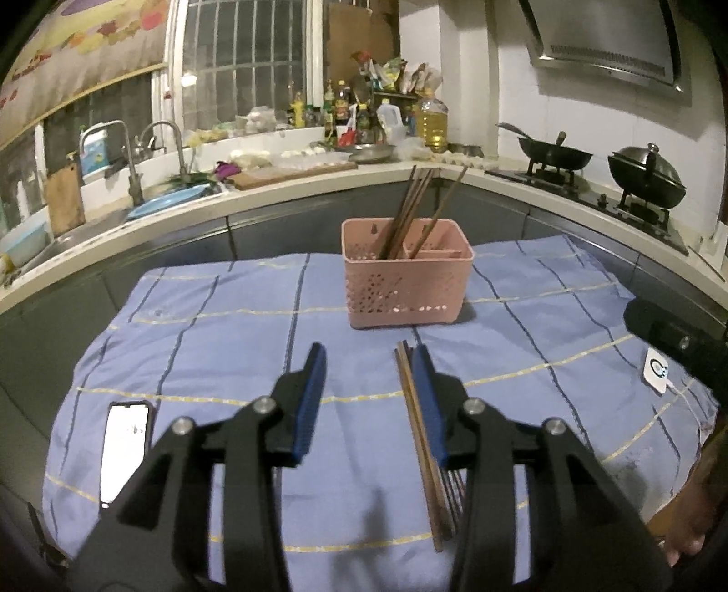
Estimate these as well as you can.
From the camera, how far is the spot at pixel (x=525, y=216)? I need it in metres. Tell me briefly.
The z-distance from the camera to the spot at pixel (x=525, y=216) is 0.742 metres.

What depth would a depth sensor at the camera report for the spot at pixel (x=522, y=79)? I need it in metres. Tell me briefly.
In this image, the depth of the spot at pixel (x=522, y=79) is roughly 0.916 metres.

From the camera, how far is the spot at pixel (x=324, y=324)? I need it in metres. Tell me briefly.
The camera is separated from the spot at pixel (x=324, y=324) by 0.378 metres.

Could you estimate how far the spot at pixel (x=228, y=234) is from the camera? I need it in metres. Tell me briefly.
Measured from the camera, the spot at pixel (x=228, y=234) is 0.644 metres away.

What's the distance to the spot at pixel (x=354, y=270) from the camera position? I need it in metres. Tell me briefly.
From where the picture was taken, the spot at pixel (x=354, y=270) is about 0.323 metres away.

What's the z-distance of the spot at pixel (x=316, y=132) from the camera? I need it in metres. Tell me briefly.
The depth of the spot at pixel (x=316, y=132) is 1.140 metres.

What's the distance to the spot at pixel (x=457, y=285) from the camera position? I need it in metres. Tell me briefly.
Relative to the camera, the spot at pixel (x=457, y=285) sits at a depth of 0.349 metres.

